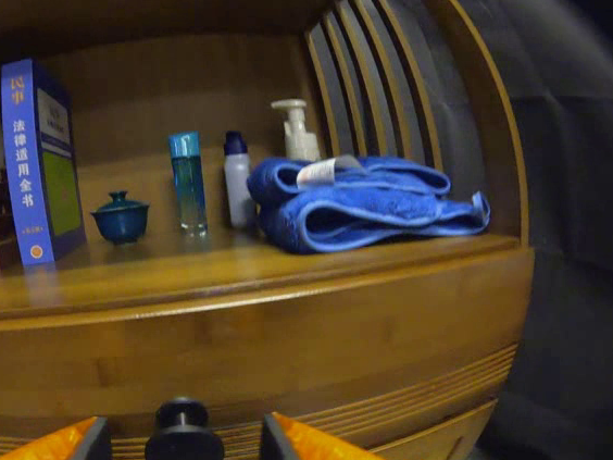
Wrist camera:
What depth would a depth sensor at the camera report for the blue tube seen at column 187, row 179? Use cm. Approximately 40.5 cm.
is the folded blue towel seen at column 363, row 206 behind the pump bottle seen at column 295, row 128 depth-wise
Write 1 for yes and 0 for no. 0
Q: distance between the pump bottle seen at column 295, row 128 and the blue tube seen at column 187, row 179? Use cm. The distance is about 16.1 cm.
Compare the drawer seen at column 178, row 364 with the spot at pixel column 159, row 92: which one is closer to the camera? The closer one is the drawer seen at column 178, row 364.
